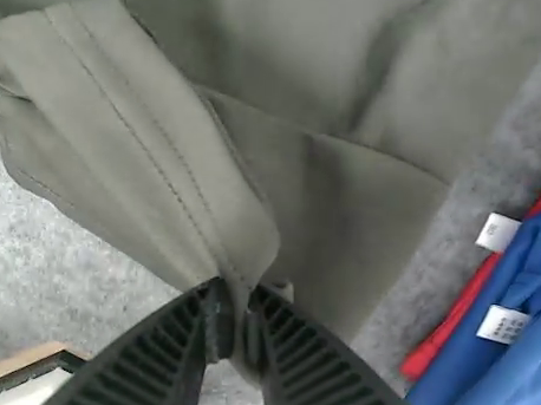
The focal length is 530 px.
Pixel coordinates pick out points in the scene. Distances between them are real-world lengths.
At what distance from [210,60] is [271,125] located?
32mm

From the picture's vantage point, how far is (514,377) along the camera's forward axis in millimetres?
191

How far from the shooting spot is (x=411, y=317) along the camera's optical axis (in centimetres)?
24.7

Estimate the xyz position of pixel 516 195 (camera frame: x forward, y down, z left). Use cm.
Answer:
(22.5, -0.3, -10.4)

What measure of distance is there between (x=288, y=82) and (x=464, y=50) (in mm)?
65

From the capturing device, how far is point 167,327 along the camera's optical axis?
11.1 centimetres

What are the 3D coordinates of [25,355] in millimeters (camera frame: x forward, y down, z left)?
(254, 73, 117)

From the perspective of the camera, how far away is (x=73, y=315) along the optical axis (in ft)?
0.81

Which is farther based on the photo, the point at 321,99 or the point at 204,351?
the point at 321,99

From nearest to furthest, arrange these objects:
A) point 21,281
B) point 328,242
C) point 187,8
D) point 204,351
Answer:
point 204,351, point 187,8, point 328,242, point 21,281

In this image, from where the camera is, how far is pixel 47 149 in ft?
0.64

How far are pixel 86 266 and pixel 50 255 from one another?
0.02m

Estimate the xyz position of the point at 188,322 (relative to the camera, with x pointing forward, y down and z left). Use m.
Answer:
(0.115, 0.026, 0.018)

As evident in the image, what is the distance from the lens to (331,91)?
0.656 ft

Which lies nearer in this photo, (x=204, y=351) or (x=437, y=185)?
(x=204, y=351)

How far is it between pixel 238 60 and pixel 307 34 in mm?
27

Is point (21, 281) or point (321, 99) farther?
point (21, 281)

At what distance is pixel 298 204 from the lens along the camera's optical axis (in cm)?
20.8

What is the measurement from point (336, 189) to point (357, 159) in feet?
0.05

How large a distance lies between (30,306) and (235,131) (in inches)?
5.07

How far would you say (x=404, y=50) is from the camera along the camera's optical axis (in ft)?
0.63

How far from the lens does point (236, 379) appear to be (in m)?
0.26

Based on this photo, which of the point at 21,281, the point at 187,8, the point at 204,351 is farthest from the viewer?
the point at 21,281
